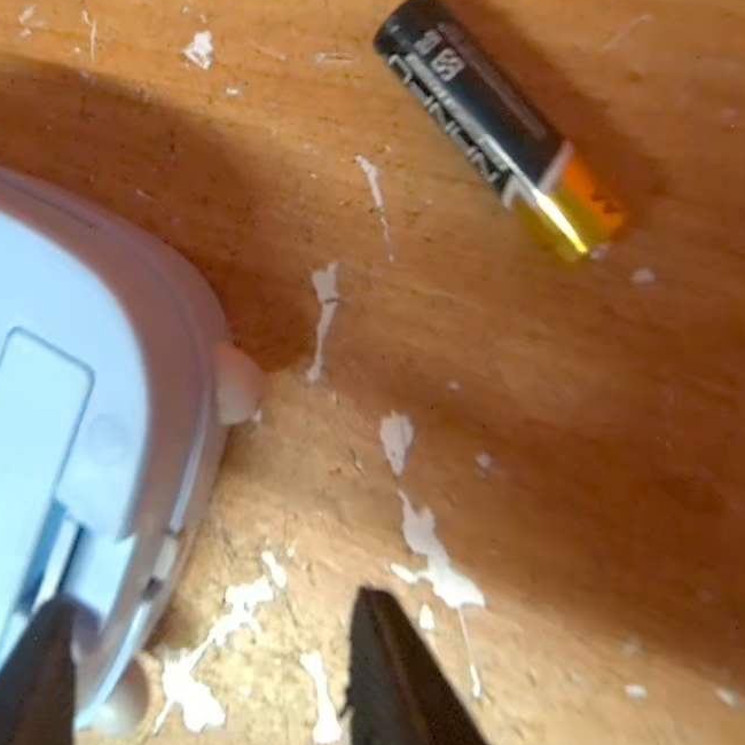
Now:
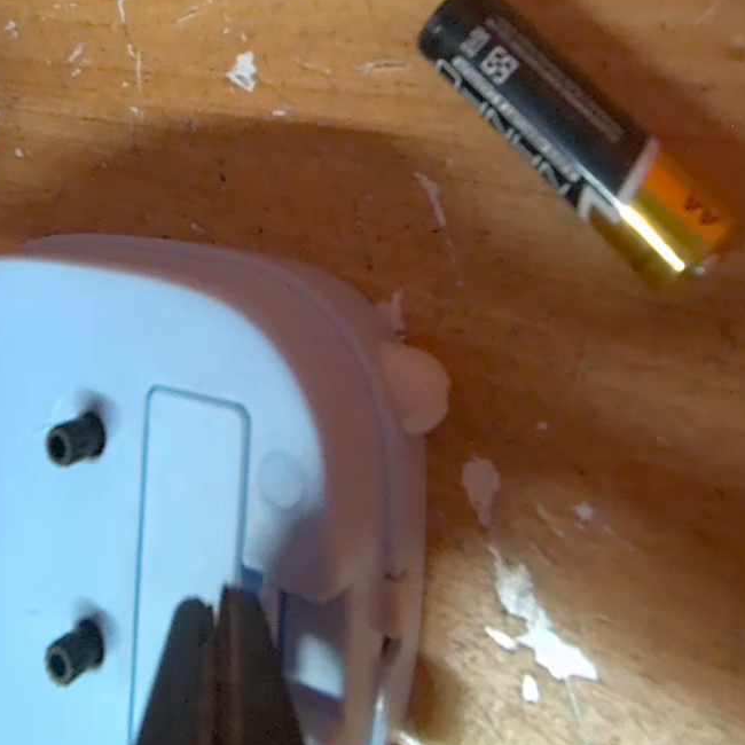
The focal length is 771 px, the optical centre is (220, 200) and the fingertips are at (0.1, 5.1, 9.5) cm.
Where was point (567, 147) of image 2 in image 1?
[499, 141]
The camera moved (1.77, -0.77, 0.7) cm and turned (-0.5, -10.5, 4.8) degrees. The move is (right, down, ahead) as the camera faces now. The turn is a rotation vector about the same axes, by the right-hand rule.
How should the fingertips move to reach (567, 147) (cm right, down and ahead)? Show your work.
In image 1: (499, 141)
Lens distortion: small
Corrected for the turn = (499, 141) rotated by (0.5, 10.5, -4.8) degrees = (665, 97)
Shift in x = 665 − 567 = 98 px
Pixels from centre = 665 − 220 = 445 px
Depth = (focal length × move right − pixels from centre × move ahead) ÷ shift = (771 × 1.77 − 445 × 0.7) ÷ 98 = (1364.67 − 311.5) ÷ 98 = 1053.17 ÷ 98 = 10.7 cm
Right of the camera = (x − centre x) × depth ÷ focal length = (567 − 220) × 10.7 ÷ 771 = 4.8 cm
Down from the camera = (y − centre y) × depth ÷ focal length = (147 − 200) × 10.7 ÷ 771 = -0.7 cm
From the fingertips = (right, down, depth) − fingertips = (4.8, -0.7, 10.7) − (0.1, 5.1, 9.5) = (4.7, -5.8, 1.2) cm
Would the fingertips close on that exact spot? no
